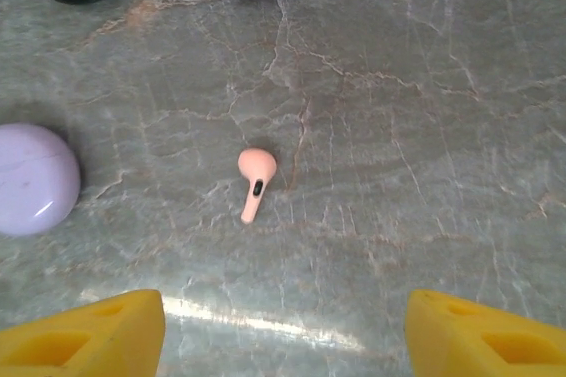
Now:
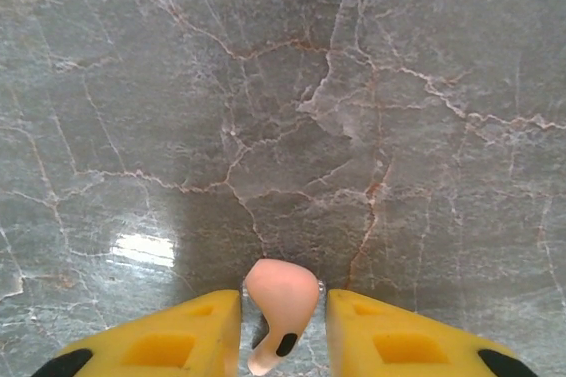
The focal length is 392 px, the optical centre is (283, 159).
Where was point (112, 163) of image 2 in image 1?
[173, 106]
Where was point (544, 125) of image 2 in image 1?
[382, 76]
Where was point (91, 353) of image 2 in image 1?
on the gripper
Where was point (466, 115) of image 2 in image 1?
[343, 73]
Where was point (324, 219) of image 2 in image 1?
[278, 131]
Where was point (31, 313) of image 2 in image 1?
[125, 194]
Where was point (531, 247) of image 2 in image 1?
[389, 143]
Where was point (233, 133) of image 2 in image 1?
[232, 88]
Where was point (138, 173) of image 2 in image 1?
[185, 110]
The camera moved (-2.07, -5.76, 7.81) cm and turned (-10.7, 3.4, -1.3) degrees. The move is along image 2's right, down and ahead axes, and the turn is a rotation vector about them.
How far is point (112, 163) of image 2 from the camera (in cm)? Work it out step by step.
In image 1: (173, 106)
Lens distortion: small
Corrected for the turn = (173, 106) rotated by (10.7, -3.4, 1.3) degrees = (144, 24)
Parallax in y = 24 − 163 = -139 px
Pixels from centre = 24 − 159 = -135 px
Depth = (focal length × move down − pixels from centre × move ahead) / parallax = (392 × (-5.76) − (-135) × 7.81) / (-139) = (-2257.92 − (-1054.35)) / (-139) = -1203.57 / (-139) = 8.7 cm
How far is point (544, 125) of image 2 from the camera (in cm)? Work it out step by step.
In image 1: (382, 76)
Lens distortion: small
Corrected for the turn = (382, 76) rotated by (10.7, -3.4, 1.3) degrees = (365, -1)
Parallax in x = 365 − 544 = -179 px
Pixels from centre = 365 − 283 = 82 px
Depth = (focal length × move right − pixels from centre × move ahead) / parallax = (392 × (-2.07) − 82 × 7.81) / (-179) = (-811.44 − 640.42) / (-179) = -1451.86 / (-179) = 8.1 cm
